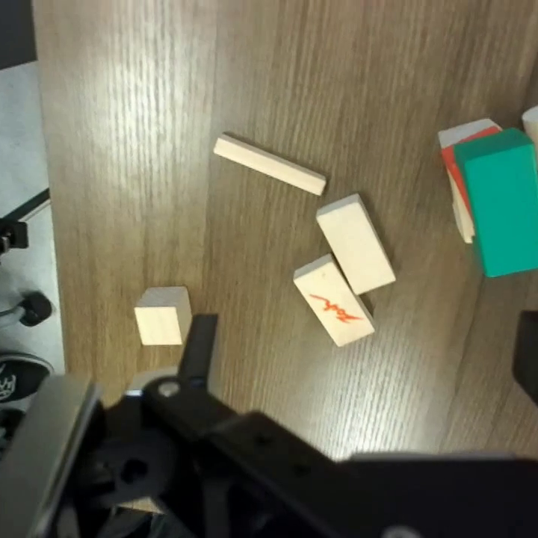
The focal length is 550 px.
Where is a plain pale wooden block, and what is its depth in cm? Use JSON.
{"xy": [235, 150], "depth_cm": 33.3}
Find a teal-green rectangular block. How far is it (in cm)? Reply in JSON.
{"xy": [494, 158], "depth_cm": 24.0}
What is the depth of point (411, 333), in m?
0.394
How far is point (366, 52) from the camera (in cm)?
31.0
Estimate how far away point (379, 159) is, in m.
0.337
